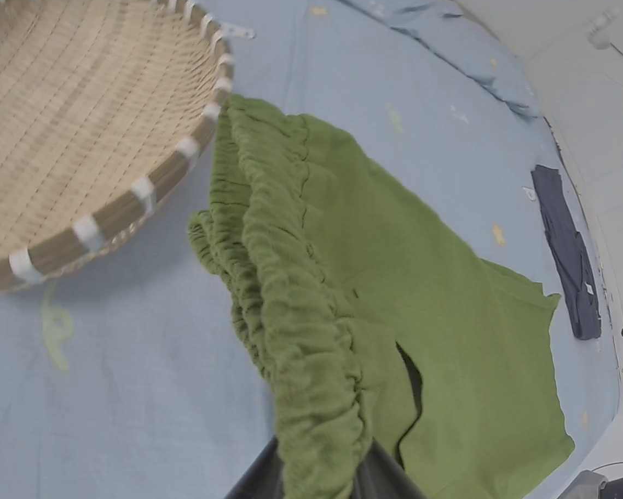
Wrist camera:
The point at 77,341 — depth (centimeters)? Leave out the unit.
13.5

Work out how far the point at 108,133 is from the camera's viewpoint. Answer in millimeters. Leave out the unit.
179

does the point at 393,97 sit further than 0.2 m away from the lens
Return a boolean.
true

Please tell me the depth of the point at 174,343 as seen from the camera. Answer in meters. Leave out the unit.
0.160

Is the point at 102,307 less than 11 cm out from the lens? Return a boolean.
false

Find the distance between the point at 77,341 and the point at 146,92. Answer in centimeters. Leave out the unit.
18.7

